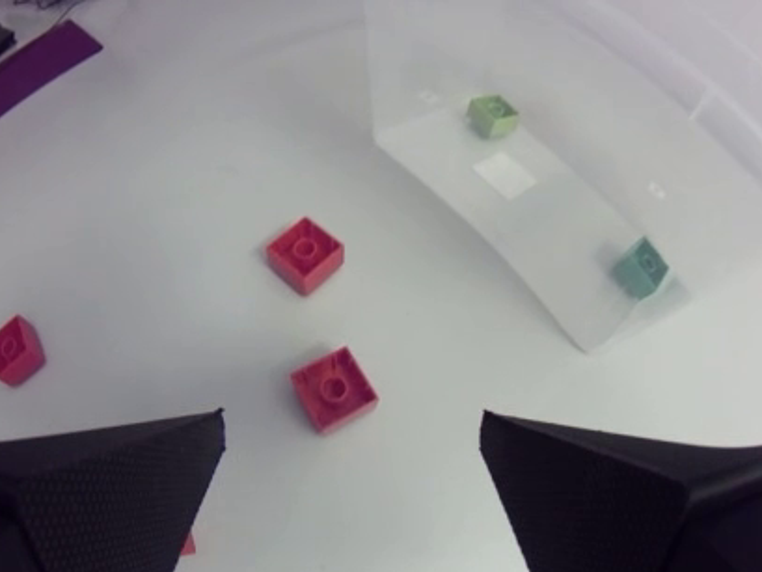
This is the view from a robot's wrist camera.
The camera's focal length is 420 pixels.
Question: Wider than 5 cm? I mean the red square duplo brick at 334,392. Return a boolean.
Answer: false

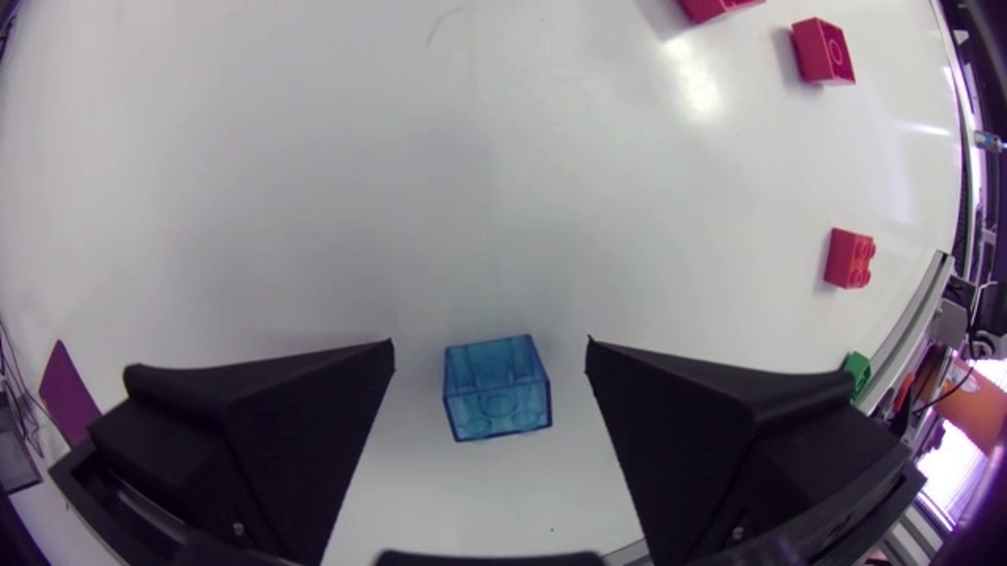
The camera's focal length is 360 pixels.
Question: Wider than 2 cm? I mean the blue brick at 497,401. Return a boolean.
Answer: true

